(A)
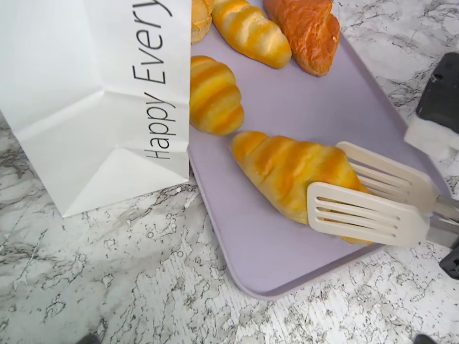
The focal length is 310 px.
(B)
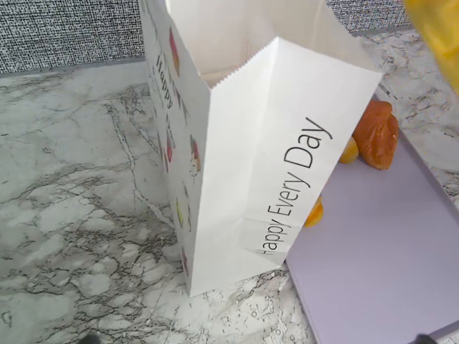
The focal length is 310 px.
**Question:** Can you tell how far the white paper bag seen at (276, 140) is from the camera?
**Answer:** 18.1cm.

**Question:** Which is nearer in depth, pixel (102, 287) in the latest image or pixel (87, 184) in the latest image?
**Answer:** Pixel (102, 287) in the latest image.

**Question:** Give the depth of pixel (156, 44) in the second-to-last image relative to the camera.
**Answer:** 17.8cm.

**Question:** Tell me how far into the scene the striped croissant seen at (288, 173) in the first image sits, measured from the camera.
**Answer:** 25.4cm.

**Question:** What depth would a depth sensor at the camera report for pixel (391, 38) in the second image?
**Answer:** 66.3cm.

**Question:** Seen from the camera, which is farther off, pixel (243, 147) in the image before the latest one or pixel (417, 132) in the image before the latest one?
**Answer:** Pixel (243, 147) in the image before the latest one.

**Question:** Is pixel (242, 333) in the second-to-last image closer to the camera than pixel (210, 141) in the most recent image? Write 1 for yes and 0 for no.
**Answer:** 0

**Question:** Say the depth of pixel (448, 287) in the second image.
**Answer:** 36.6cm.

